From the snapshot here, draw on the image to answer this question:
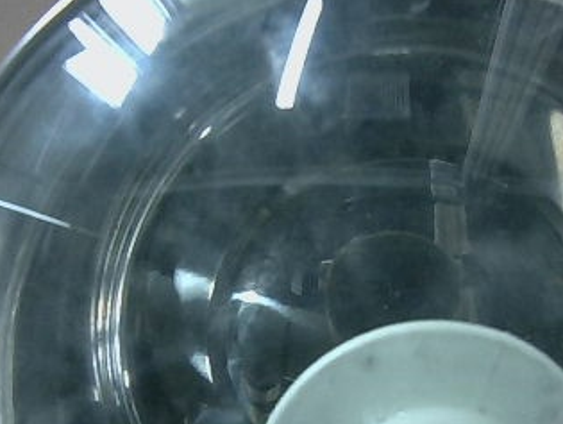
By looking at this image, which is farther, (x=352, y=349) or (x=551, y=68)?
(x=551, y=68)

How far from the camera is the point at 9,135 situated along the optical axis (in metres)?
0.190

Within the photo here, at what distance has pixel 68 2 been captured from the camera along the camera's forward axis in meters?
0.186

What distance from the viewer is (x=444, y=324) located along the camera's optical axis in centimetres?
15.2

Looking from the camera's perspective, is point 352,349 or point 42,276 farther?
point 42,276

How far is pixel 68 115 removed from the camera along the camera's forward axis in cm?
19.4

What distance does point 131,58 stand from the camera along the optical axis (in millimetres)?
193

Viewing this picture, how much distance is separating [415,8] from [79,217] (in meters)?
0.092

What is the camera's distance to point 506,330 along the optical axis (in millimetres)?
211

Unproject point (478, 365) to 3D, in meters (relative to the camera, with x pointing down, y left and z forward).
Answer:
(0.028, -0.036, 0.149)

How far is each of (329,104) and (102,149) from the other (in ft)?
0.177

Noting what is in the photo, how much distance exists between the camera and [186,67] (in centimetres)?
19.7

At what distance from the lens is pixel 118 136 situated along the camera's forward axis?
0.200m

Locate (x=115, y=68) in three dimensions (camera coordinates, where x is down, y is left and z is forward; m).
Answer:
(-0.031, 0.037, 0.193)

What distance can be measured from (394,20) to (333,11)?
1.4 cm

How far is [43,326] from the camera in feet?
0.665

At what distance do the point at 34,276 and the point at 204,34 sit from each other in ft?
0.224

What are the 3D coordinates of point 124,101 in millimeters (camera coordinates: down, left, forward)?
(-25, 35, 197)

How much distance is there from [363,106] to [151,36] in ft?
0.167

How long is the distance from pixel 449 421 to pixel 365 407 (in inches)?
0.62
